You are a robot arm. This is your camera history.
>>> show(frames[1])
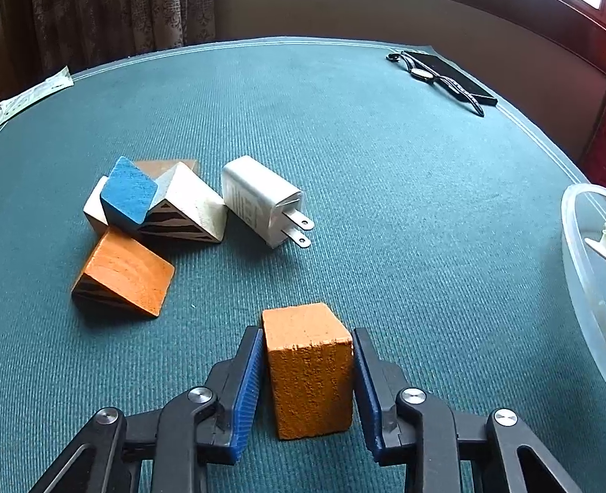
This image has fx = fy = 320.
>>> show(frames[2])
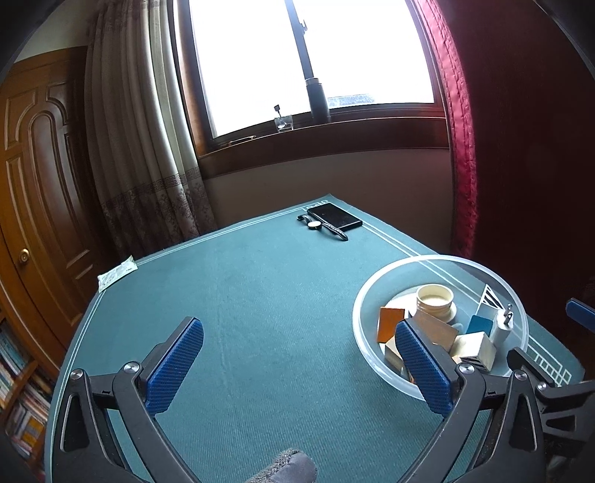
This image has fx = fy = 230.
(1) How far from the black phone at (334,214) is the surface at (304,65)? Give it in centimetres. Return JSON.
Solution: {"estimate_cm": 64.8}
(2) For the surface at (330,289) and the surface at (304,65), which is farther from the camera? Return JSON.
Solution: {"estimate": "surface at (304,65)"}
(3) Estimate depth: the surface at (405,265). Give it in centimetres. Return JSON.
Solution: {"estimate_cm": 30.3}
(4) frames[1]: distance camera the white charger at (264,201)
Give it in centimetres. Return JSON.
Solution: {"estimate_cm": 14.6}
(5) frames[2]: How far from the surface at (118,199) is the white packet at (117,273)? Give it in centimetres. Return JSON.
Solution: {"estimate_cm": 57.3}
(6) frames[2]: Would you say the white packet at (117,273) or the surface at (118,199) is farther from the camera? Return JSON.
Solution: {"estimate": "surface at (118,199)"}
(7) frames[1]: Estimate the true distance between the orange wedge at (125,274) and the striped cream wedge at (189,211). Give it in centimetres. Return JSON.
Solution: {"estimate_cm": 4.4}
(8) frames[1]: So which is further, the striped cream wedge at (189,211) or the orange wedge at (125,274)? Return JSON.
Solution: {"estimate": "striped cream wedge"}
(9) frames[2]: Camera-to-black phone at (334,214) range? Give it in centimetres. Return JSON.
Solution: {"estimate_cm": 55.4}
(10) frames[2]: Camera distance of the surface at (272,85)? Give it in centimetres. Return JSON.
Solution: {"estimate_cm": 76.0}
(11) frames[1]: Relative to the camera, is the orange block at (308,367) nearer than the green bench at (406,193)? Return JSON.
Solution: {"estimate": true}
